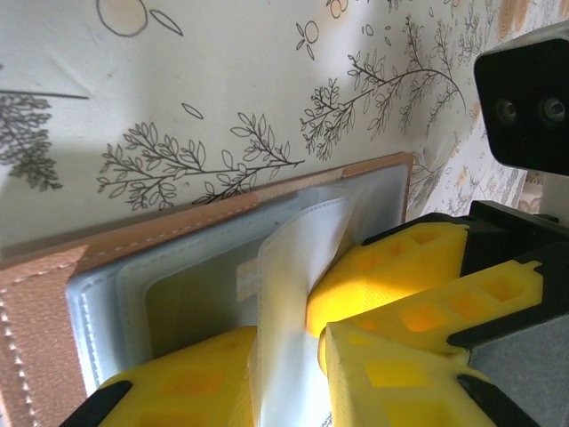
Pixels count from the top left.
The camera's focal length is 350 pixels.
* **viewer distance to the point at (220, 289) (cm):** 8.7
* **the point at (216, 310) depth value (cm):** 8.8
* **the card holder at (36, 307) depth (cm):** 6.0
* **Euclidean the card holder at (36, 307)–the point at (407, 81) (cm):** 14.7
